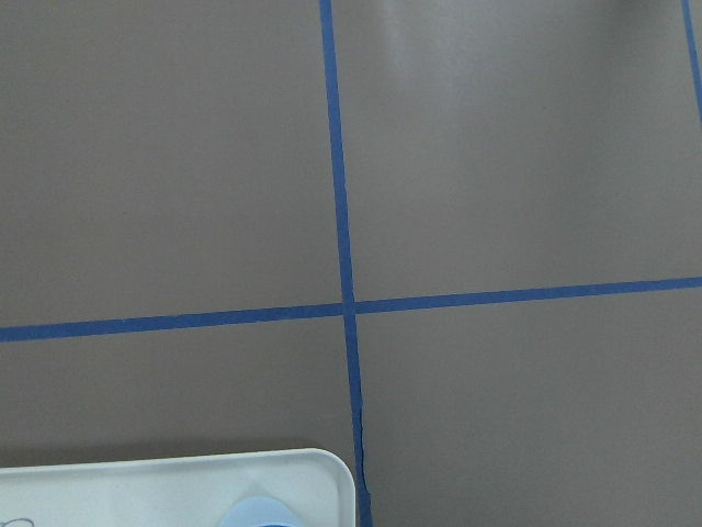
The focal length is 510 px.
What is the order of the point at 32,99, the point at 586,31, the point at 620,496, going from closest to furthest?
the point at 32,99, the point at 620,496, the point at 586,31

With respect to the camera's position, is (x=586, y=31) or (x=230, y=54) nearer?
(x=230, y=54)

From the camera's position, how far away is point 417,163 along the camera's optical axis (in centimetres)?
43.7

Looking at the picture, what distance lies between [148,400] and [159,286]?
0.268 feet

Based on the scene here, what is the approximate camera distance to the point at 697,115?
1.716 ft

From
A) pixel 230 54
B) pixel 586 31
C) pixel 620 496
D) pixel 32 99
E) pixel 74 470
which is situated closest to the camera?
pixel 74 470

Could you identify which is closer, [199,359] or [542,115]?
[199,359]

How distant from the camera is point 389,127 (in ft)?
1.425

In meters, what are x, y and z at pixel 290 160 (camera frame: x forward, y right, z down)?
(0.409, -0.049, -0.085)

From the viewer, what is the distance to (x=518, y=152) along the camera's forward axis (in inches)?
18.25

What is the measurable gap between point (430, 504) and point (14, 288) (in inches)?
13.65

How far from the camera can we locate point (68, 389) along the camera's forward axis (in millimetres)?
352

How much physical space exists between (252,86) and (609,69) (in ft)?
1.144

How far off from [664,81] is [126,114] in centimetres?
51.0

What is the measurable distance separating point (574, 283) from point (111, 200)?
393mm

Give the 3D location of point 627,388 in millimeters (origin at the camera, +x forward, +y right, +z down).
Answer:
(463, 251, 111)

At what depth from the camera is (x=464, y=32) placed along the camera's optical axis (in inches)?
18.27

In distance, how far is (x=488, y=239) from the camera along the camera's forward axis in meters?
0.446

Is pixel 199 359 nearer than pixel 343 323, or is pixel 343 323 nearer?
pixel 199 359

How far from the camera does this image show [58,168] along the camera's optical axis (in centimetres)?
36.6

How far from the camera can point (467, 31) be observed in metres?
0.465

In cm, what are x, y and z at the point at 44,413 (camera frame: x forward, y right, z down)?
(34.6, -20.9, 10.0)

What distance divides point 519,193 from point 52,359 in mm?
395
